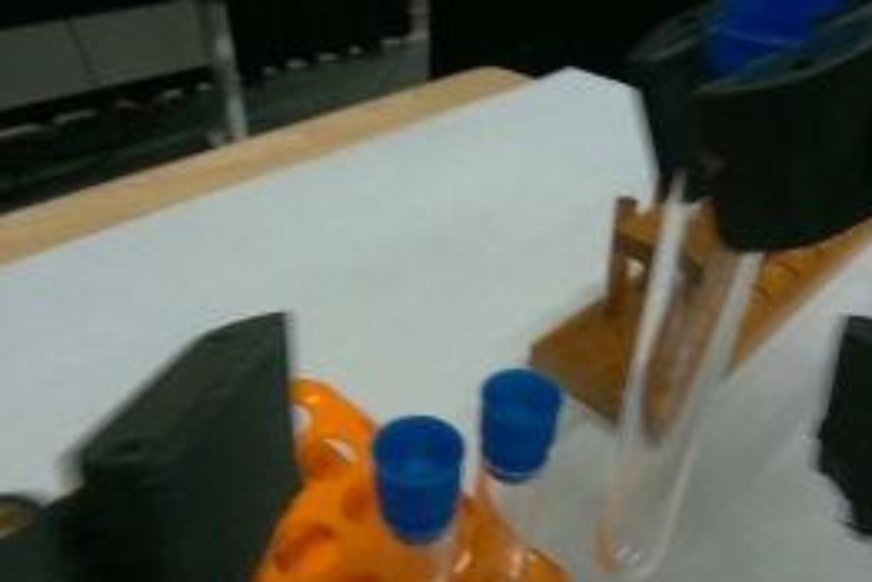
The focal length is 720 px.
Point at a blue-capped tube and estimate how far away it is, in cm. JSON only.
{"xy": [520, 390], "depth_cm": 14.1}
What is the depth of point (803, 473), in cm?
28.3
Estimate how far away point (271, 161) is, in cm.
52.3
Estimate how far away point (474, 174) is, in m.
0.477
